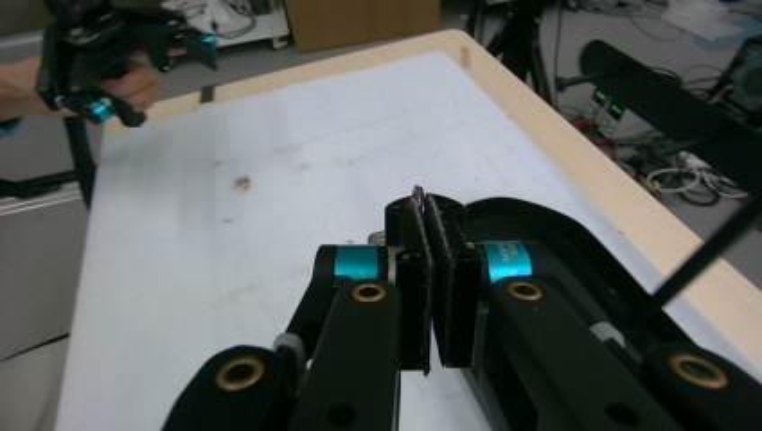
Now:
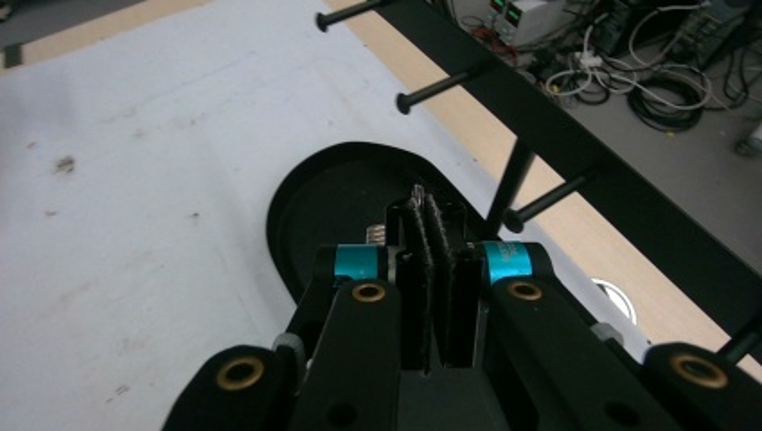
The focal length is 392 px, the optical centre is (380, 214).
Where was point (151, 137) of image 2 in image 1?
[315, 170]
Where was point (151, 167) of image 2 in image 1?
[313, 195]
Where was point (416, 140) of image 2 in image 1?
[559, 205]
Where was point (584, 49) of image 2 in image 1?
[689, 151]
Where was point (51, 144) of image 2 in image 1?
[232, 165]
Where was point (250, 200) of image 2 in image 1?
hidden
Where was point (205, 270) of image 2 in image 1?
hidden
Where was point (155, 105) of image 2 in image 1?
[319, 144]
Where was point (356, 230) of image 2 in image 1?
hidden
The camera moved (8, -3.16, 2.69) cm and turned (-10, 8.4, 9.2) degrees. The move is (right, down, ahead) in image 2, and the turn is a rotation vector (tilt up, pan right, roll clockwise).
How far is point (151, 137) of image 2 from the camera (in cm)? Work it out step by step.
Same point in image 1: (315, 170)
Lens distortion: small
With the camera's turn undone = (315, 170) rotated by (10, -8.4, -9.2) degrees = (238, 112)
Parallax in x = 238 - 151 = 87 px
Pixels from centre = 238 - 380 = -142 px
Depth = (focal length * move right - pixels from centre * move ahead) / parallax = (392 * 8 - (-142) * 2.69) / 87 = (3136 - (-381.98)) / 87 = 3517.98 / 87 = 40.4 cm
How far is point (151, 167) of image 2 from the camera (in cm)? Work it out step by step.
Same point in image 1: (313, 195)
Lens distortion: small
With the camera's turn undone = (313, 195) rotated by (10, -8.4, -9.2) degrees = (242, 140)
Parallax in x = 242 - 151 = 91 px
Pixels from centre = 242 - 380 = -138 px
Depth = (focal length * move right - pixels from centre * move ahead) / parallax = (392 * 8 - (-138) * 2.69) / 91 = (3136 - (-371.22)) / 91 = 3507.22 / 91 = 38.5 cm
